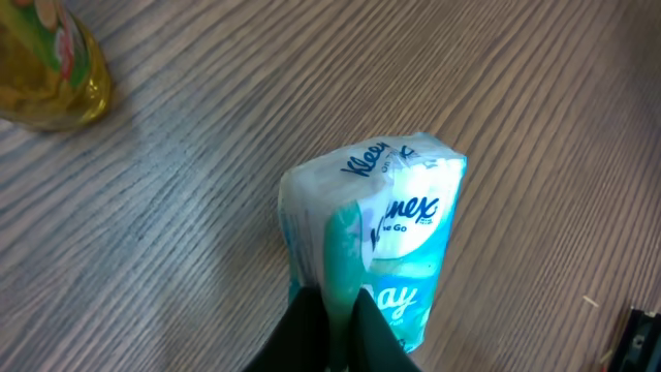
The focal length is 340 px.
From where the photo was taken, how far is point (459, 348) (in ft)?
0.645

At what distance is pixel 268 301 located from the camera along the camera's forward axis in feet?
0.557

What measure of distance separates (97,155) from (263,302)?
106 millimetres

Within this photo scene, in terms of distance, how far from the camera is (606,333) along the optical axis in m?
0.230

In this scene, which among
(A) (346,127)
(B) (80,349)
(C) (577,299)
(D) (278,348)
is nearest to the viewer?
(D) (278,348)

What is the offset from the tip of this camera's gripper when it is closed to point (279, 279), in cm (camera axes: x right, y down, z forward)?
(-2.6, 1.4, 7.7)

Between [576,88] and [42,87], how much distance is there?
1.058 feet

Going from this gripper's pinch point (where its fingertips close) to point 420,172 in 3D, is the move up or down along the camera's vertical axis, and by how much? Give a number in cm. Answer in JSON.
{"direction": "up", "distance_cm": 3.8}

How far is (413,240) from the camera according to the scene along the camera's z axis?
104 millimetres

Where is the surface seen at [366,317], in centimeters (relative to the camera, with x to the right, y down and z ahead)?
(0.8, 2.9, 7.4)

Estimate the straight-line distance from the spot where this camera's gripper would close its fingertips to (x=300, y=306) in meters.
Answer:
0.018

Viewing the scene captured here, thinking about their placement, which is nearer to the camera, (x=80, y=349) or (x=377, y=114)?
(x=80, y=349)

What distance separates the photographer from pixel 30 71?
0.363 ft

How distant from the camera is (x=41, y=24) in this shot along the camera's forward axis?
107 mm

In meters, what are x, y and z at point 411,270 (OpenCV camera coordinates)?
(0.025, 0.027, 0.107)

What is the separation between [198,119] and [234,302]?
0.094 meters

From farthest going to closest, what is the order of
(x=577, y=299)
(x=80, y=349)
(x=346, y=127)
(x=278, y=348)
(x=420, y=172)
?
(x=577, y=299), (x=346, y=127), (x=80, y=349), (x=420, y=172), (x=278, y=348)

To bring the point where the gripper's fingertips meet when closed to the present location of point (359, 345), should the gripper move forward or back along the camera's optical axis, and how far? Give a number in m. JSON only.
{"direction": "back", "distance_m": 0.030}

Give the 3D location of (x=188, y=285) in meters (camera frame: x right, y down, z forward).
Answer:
(-0.069, 0.047, 0.160)

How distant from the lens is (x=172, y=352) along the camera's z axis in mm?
155

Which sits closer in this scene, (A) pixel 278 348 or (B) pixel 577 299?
(A) pixel 278 348

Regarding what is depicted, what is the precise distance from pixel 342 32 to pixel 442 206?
0.141 m

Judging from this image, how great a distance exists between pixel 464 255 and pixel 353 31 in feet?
0.502

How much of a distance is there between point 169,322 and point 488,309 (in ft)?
0.589

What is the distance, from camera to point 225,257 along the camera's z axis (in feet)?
0.547

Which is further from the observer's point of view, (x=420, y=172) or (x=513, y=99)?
(x=513, y=99)

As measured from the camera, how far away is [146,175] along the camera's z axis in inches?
6.33
